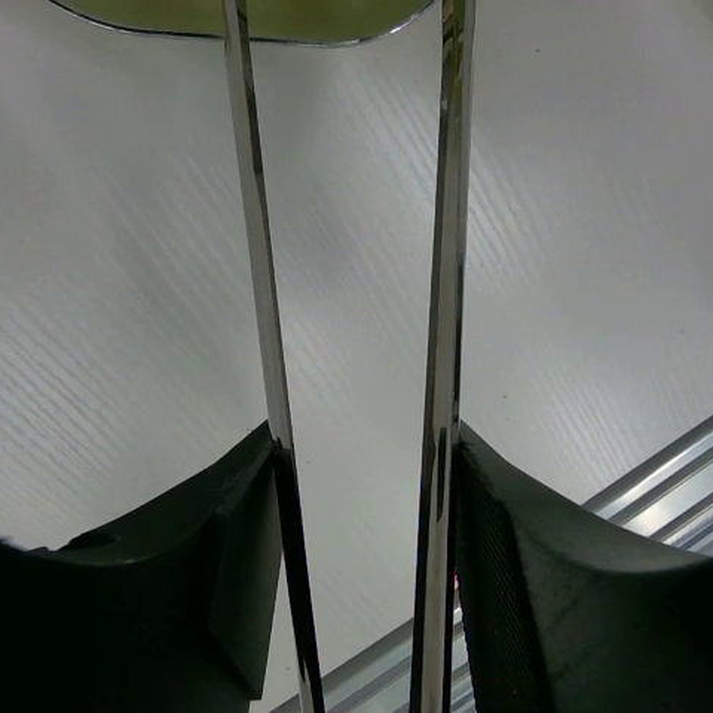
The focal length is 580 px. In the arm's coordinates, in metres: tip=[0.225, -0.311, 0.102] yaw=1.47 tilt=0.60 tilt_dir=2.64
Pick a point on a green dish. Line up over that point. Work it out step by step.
Green dish: at (327, 23)
Where the gripper would land: (308, 337)
Error right in the picture ≈ 0.003 m
Error up in the picture ≈ 0.104 m
Picture right, in the arm's axes = (cos(yaw), sin(yaw)) = (cos(1.47), sin(1.47)) = (0.101, 0.995)
Picture up, in the arm's axes = (-sin(yaw), cos(yaw)) = (-0.995, 0.101)
Move = error right · picture right + error up · picture up = 0.003 · (0.101, 0.995) + 0.104 · (-0.995, 0.101) = (-0.103, 0.013) m
Goal = tip + move = (0.225, -0.311) + (-0.103, 0.013) = (0.122, -0.298) m
Length of the move = √((-0.103)² + 0.013²) = 0.104 m
Lined up to begin with (within 0.02 m)? 0.104 ≥ 0.02, so no
